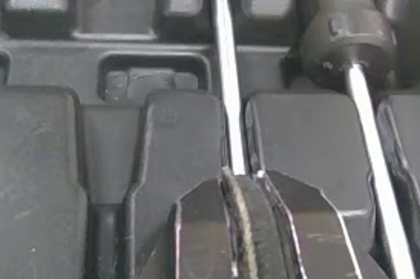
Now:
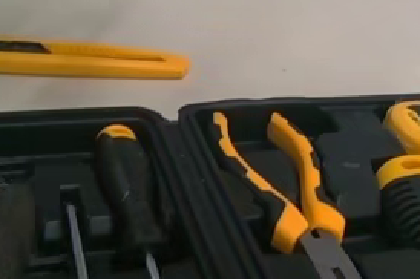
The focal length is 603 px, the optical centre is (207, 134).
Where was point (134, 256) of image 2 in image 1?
[327, 65]
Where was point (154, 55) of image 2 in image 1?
out of view
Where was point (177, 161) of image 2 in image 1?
out of view
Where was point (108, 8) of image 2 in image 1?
out of view
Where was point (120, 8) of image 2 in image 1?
out of view
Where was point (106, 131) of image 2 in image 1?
out of view
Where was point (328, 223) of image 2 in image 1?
out of view
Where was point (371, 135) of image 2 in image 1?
out of view
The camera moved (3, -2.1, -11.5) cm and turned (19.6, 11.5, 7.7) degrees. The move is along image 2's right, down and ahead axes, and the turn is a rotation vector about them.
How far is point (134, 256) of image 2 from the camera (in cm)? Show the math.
In image 1: (327, 65)
Lens distortion: small
Corrected for the turn = (327, 65) rotated by (-19.6, -11.5, -7.7) degrees = (208, 266)
Shift in x = 208 - 134 = 74 px
Pixels from centre = 208 - 207 = 1 px
Depth = (focal length · move right - pixels from centre · move ahead) / shift = (603 · 3 - 1 · (-11.5)) / 74 = (1809 - (-11.5)) / 74 = 1820.5 / 74 = 24.6 cm
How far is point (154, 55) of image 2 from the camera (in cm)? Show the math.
In image 1: out of view, so can't triangulate
Depth ≈ 40.9 cm
